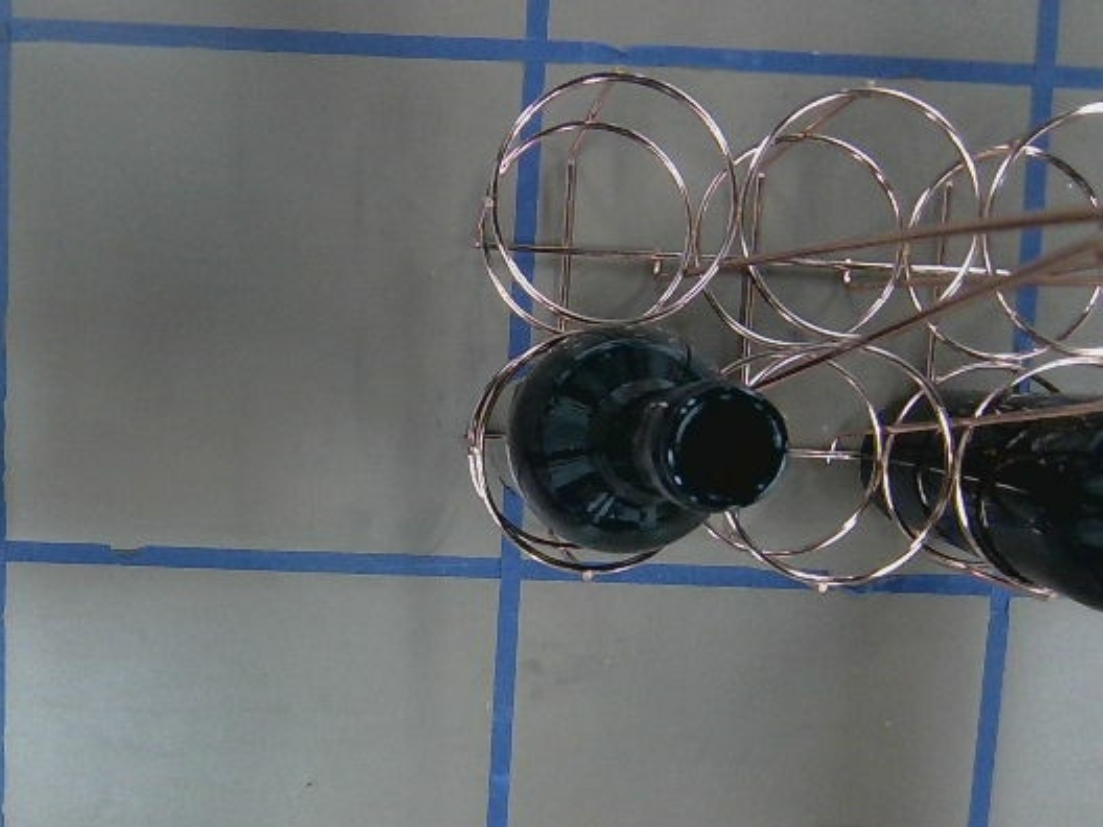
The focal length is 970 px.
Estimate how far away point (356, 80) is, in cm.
44.0
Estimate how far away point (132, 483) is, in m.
0.46
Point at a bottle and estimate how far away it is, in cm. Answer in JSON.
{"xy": [636, 443], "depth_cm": 23.2}
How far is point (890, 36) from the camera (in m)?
0.44
